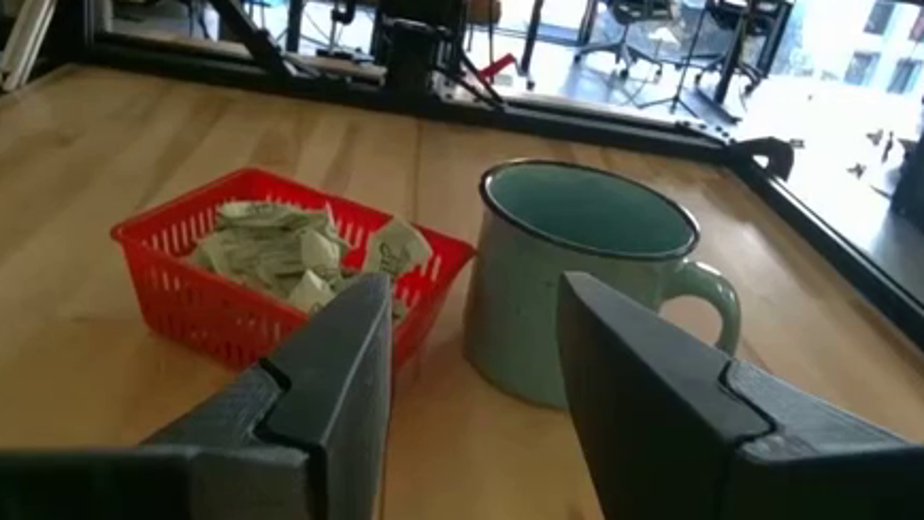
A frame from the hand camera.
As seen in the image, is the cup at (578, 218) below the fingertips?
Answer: No.
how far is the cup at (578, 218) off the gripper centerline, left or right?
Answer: Right 8 cm.
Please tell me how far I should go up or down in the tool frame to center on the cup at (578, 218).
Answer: Down 10 cm.
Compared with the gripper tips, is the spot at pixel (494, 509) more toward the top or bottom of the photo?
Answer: Bottom.
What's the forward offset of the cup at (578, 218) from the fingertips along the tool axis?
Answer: 27 cm.
